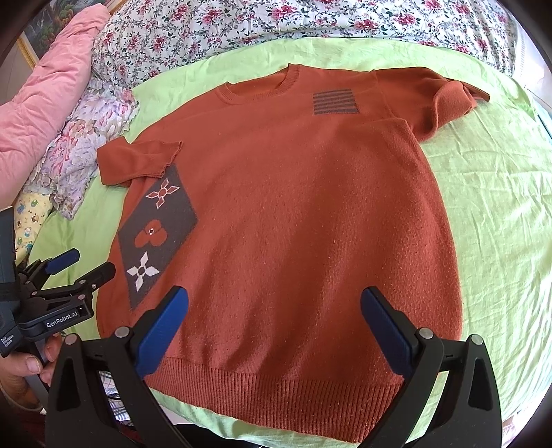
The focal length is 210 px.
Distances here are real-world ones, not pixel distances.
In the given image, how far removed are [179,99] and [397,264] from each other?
58.0cm

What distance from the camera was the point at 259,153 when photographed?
0.946 feet

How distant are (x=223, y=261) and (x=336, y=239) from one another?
12.1 centimetres

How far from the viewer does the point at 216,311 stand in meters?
0.197

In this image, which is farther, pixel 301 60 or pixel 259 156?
pixel 301 60

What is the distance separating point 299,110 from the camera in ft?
1.028

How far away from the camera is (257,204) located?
9.90 inches

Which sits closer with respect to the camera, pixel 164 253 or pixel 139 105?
pixel 164 253

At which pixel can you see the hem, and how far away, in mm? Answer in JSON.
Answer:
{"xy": [276, 395], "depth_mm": 141}

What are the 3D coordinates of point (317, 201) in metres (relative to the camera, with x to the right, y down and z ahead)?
(0.049, -0.026, 0.233)

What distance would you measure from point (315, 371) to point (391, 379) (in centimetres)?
6.5

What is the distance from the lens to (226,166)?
29.2 centimetres

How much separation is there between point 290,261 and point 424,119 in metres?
0.276

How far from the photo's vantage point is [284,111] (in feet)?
1.051

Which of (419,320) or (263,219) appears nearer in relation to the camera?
(419,320)

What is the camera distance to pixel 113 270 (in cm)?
17.1

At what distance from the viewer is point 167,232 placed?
0.871 feet

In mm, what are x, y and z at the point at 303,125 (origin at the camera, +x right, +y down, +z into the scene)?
(45, -150, 294)
